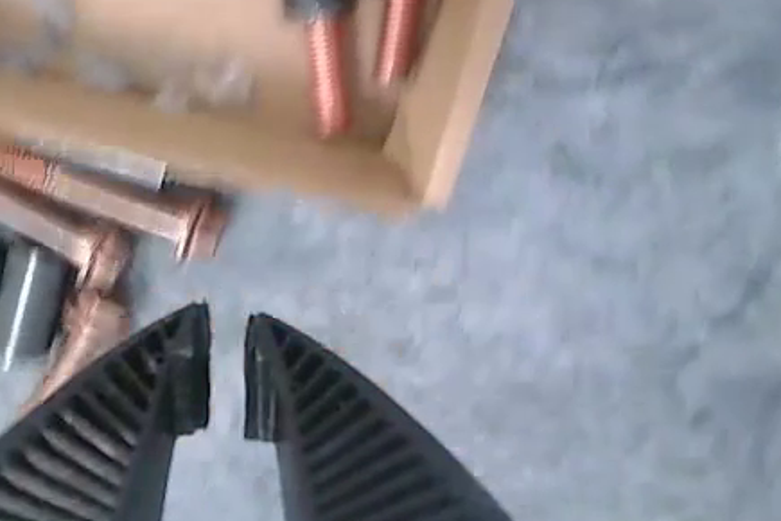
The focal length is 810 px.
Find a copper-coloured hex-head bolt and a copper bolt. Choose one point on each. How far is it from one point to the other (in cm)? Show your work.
Copper-coloured hex-head bolt: pixel (187, 220), depth: about 20.8 cm
Copper bolt: pixel (96, 324), depth: about 21.8 cm
Gap across the image: about 3.8 cm
Depth gap = 21.8 - 20.8 = 1.0 cm
Total distance = sqrt(gap across the image^2 + depth gap^2) = sqrt(3.8^2 + 1.0^2) = 3.9 cm
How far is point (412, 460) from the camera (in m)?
0.098
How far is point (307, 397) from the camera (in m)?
0.114
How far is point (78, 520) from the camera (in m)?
0.086
